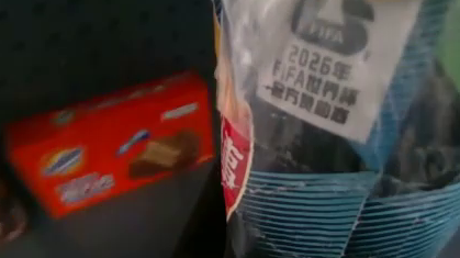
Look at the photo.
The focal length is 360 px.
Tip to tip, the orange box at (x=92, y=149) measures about 18 centimeters.
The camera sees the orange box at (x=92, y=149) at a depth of 33 centimeters.
